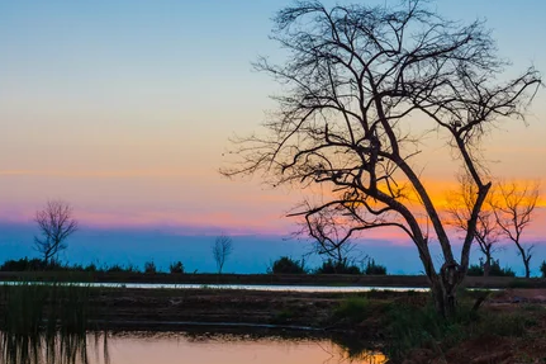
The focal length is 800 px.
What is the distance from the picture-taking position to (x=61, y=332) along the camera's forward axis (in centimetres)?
2030

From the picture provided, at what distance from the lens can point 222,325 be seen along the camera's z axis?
27617 mm

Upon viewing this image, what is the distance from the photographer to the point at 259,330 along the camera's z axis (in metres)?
26.2

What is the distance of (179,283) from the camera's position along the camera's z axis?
146 ft

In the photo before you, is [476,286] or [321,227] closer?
[321,227]

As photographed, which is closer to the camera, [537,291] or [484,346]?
[484,346]

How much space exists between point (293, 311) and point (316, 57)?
13.1 meters

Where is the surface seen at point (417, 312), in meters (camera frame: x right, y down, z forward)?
(3.47, 3.14, 19.45)

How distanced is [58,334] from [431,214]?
1106cm

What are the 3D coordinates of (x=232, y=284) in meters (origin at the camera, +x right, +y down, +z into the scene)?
(-2.21, 5.58, 43.53)

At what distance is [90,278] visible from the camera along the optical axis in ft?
69.8

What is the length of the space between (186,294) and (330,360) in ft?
40.9

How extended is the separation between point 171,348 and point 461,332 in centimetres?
791

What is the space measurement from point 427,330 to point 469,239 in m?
2.23

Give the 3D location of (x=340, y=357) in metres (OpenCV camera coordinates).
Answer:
(1.66, 4.34, 20.00)

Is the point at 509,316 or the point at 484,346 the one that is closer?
the point at 484,346

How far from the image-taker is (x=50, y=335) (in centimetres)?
1961

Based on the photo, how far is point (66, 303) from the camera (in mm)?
21092

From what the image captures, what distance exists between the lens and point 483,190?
57.4 ft

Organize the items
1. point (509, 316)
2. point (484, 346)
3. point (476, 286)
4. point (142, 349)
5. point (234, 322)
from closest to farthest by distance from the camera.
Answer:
point (484, 346), point (509, 316), point (142, 349), point (234, 322), point (476, 286)

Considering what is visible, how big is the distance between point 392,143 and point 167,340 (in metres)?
8.94

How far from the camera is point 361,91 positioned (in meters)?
17.7

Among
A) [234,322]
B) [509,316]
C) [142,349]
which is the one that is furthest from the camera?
[234,322]
